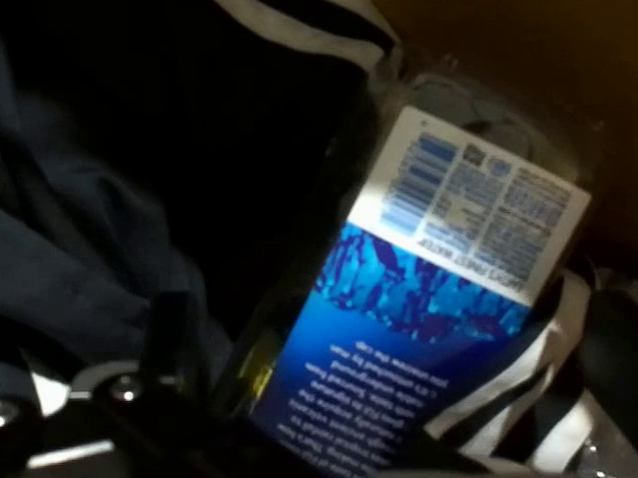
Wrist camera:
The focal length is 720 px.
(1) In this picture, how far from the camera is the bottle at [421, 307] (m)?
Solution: About 0.172 m
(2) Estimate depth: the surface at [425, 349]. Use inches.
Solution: About 6.8 in
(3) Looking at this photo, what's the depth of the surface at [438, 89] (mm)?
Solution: About 174 mm
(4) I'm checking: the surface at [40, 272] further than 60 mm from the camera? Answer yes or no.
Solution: Yes
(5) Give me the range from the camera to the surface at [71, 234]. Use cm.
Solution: About 19.2 cm
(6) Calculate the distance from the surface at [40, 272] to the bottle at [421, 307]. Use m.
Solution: About 0.086 m
